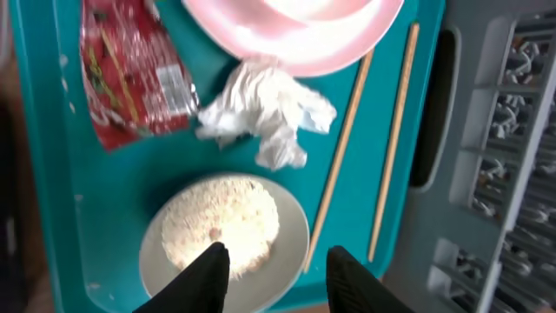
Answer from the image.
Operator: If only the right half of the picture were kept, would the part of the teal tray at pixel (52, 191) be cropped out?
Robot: Yes.
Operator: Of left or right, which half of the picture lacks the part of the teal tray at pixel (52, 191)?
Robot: Right.
